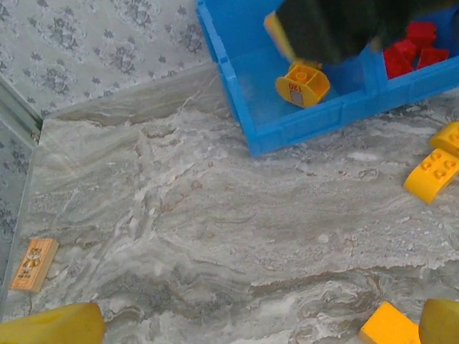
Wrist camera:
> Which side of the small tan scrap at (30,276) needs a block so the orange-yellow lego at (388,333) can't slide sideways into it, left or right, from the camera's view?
right
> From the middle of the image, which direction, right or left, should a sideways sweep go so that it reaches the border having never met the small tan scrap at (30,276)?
right
